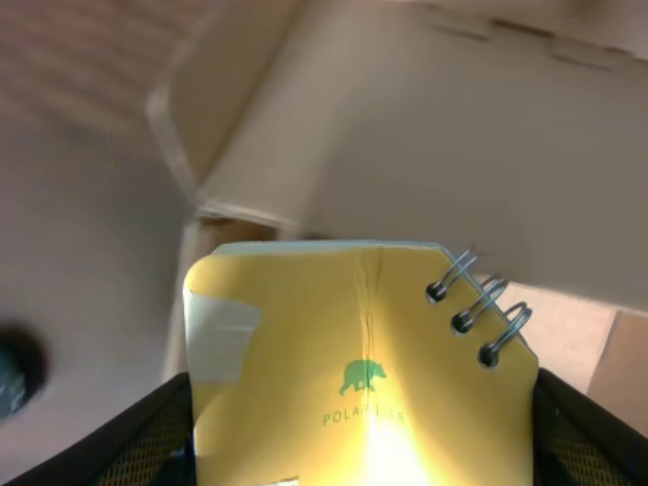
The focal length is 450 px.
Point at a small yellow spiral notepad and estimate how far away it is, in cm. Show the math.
Pixel: (352, 402)
Opposite edges: (190, 367), (536, 366)
Size in pixels = sqrt((536 - 190)**2 + (367 - 366)**2) = 346 px
Actual size ~ 7.1 cm
Depth = focal length * actual size / size in pixels = 450 * 7.1 / 346 = 9.2 cm
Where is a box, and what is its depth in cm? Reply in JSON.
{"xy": [568, 132], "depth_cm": 16.9}
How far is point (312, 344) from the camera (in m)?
0.095
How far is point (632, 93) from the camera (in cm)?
18.6
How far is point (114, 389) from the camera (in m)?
0.253
